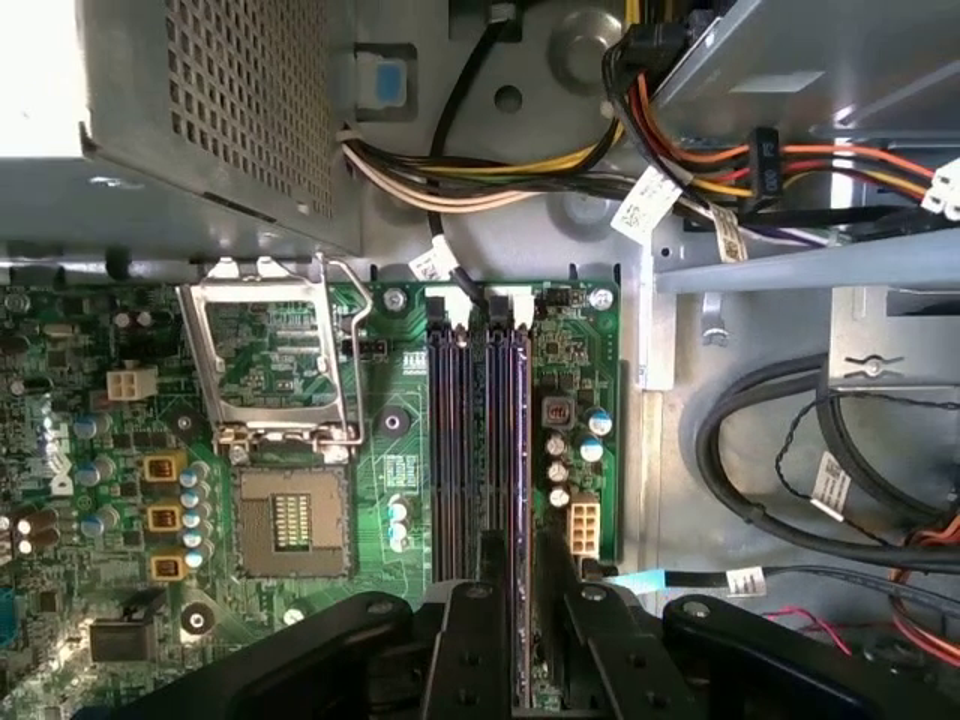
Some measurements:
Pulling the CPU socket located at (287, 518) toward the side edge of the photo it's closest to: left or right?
left
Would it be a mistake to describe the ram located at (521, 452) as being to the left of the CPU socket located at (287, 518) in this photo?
yes
